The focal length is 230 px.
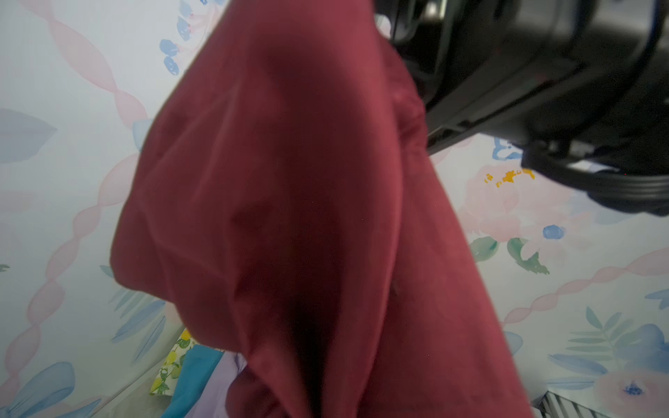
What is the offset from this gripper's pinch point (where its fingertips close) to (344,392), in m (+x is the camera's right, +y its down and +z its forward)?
(0.005, -0.010, -0.036)

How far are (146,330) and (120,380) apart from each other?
0.260 feet

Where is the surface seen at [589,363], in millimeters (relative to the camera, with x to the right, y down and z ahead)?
(515, 275, 460)

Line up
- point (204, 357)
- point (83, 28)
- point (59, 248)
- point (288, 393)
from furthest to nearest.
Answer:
1. point (204, 357)
2. point (59, 248)
3. point (83, 28)
4. point (288, 393)

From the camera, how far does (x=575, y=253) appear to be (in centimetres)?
42.1

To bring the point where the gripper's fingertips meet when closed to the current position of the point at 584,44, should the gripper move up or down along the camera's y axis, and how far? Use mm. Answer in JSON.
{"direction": "up", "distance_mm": 84}

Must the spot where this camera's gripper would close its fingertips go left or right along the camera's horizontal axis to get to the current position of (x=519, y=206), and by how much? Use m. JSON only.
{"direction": "right", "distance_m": 0.355}

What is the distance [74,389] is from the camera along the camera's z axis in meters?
0.344

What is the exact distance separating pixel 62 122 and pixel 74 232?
0.129 metres

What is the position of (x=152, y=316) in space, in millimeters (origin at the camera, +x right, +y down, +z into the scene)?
(-326, 176, 431)

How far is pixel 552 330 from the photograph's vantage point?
0.470 m

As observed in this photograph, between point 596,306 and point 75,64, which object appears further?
point 596,306

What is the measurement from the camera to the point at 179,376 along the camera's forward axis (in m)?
0.401

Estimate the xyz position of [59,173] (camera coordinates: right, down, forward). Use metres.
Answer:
(-0.325, -0.046, 0.280)

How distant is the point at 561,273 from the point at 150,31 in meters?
0.775

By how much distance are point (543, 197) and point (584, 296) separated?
194mm

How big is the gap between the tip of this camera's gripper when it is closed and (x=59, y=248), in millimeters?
396

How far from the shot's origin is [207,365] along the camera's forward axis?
0.405 m

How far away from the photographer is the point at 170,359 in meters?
0.423

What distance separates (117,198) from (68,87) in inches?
5.33

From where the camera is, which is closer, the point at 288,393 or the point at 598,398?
the point at 288,393

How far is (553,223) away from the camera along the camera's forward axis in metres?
0.422

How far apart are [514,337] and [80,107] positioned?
2.702 feet

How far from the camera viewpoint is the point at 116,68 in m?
0.304

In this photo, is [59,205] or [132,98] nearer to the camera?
[59,205]

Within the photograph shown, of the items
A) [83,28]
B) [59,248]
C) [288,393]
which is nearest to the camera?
[288,393]

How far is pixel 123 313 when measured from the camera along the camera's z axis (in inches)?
15.08
